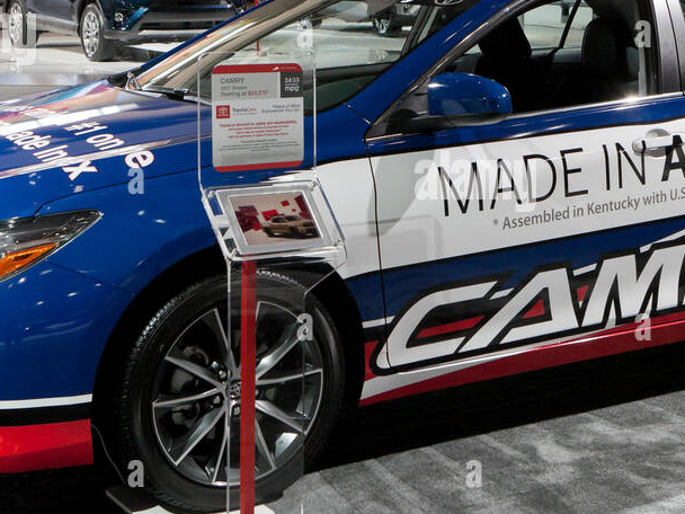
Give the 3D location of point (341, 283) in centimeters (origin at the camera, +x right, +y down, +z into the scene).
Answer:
(0, 8, 429)

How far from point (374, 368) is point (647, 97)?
4.52ft

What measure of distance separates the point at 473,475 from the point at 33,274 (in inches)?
60.6

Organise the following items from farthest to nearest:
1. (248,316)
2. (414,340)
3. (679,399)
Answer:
(679,399) > (414,340) > (248,316)

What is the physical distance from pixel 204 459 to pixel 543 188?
1.35 meters

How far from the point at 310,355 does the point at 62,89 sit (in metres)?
1.74

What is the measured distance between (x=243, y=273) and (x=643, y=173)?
5.45ft

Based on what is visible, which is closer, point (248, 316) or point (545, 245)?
point (248, 316)

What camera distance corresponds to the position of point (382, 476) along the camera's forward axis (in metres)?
4.57

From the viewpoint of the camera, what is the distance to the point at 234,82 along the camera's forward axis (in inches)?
142

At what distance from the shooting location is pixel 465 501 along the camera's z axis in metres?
4.35

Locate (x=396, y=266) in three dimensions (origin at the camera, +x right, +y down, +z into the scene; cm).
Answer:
(16, 3, 434)

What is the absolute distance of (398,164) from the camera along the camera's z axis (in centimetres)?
434

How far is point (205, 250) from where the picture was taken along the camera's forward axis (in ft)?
13.3

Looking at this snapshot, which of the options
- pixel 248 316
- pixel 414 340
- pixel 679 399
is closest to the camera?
pixel 248 316

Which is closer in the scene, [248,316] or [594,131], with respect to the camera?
[248,316]

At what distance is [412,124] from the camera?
172 inches

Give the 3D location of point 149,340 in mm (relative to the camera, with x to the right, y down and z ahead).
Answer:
(-520, 227, 3983)

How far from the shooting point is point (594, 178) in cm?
468

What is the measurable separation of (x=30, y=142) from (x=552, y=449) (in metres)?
1.93

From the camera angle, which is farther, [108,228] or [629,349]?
[629,349]

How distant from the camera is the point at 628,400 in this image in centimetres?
526

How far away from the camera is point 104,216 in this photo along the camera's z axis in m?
3.96
